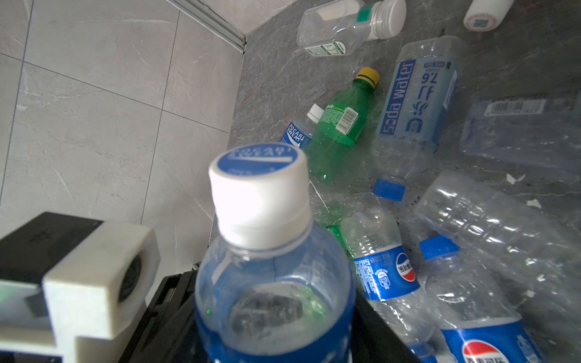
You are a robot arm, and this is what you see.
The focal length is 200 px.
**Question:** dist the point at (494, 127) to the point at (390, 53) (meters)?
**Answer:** Roughly 0.179 meters.

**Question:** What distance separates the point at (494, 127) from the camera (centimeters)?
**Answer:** Roughly 16.9 centimeters.

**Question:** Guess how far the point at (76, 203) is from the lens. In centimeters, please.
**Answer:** Roughly 48.8 centimeters.

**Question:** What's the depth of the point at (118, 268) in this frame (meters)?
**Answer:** Roughly 0.073 meters.

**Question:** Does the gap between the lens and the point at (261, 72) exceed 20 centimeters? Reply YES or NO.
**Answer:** YES.

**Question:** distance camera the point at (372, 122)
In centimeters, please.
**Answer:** Roughly 29.8 centimeters.

